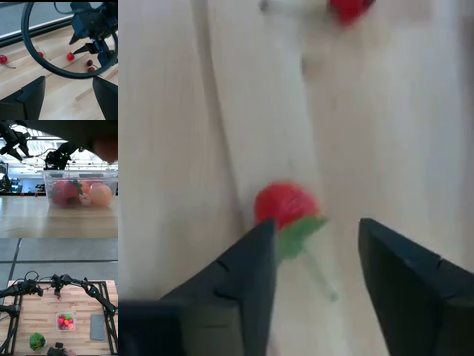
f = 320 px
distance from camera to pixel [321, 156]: 14 centimetres
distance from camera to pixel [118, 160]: 14 centimetres
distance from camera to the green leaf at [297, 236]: 14 centimetres
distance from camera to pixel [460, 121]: 15 centimetres
